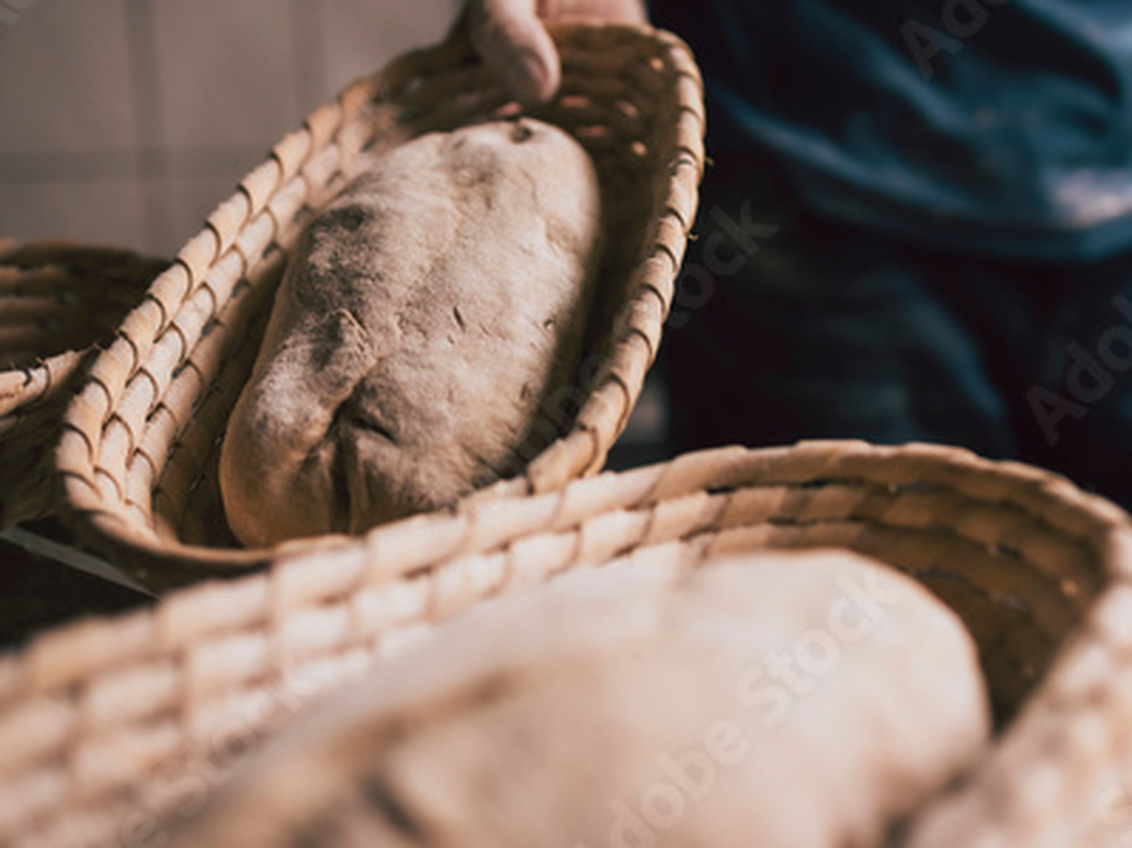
1. What's the actual width across the wicker basket seen at x=245, y=259?
Probably around 7.2 in.
2. Give me the width of the floured dough loaf seen at x=418, y=336, please.
5.4 in wide.
3. Straight-line distance, the floured dough loaf seen at x=418, y=336 to the wicker basket seen at x=245, y=259?
It comes to 4.2 in.
